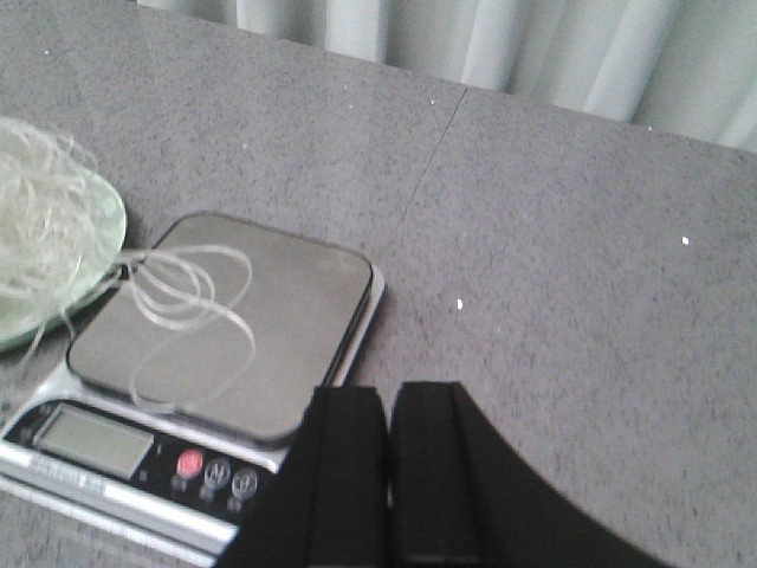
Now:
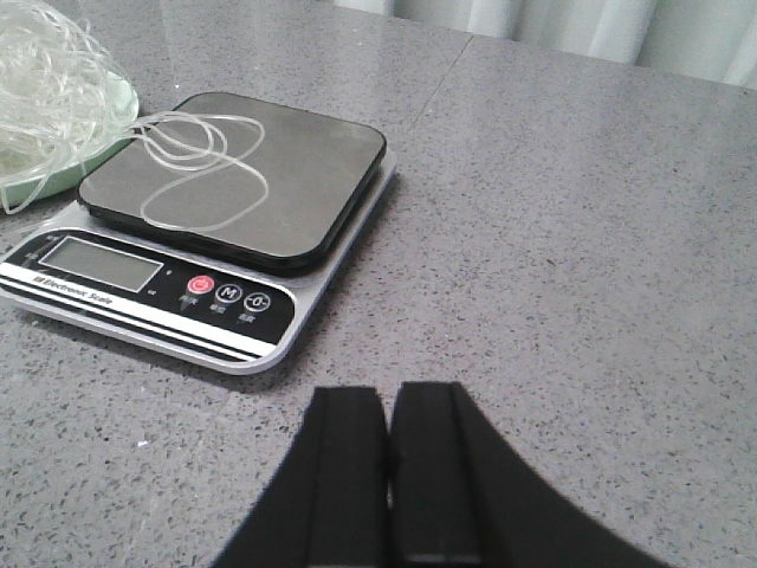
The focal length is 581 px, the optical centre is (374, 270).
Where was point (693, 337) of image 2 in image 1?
[667, 490]
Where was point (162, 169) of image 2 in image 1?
[150, 326]
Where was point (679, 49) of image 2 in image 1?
[676, 106]
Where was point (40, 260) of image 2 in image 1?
[36, 437]
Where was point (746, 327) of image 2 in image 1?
[719, 474]
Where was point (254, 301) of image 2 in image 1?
[242, 481]
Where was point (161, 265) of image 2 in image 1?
[151, 442]
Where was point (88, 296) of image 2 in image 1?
[83, 482]
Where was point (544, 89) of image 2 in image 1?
[536, 161]
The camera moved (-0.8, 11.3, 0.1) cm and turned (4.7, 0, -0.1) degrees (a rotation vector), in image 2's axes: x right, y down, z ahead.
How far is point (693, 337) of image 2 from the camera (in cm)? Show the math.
Match in image 1: (667, 490)
Lens distortion: small
Without the rotation = (667, 490) rotated by (-4.7, 0, 0.1) degrees = (677, 547)
Parallax in y = 547 - 337 = 210 px
Pixels from centre = 547 - 270 = 277 px
Depth = (focal length × move down - pixels from centre × move ahead) / parallax = (581 × 11.3 - 277 × 0.1) / 210 = (6565.3 - 27.7) / 210 = 6537.6 / 210 = 31.1 cm
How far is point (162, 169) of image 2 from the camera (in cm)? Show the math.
Match in image 1: (150, 326)
Lens distortion: small
Without the rotation = (150, 326) rotated by (-4.7, 0, 0.1) degrees = (147, 374)
Parallax in y = 374 - 169 = 205 px
Pixels from centre = 374 - 270 = 104 px
Depth = (focal length × move down - pixels from centre × move ahead) / parallax = (581 × 11.3 - 104 × 0.1) / 205 = (6565.3 - 10.4) / 205 = 6554.9 / 205 = 32.0 cm
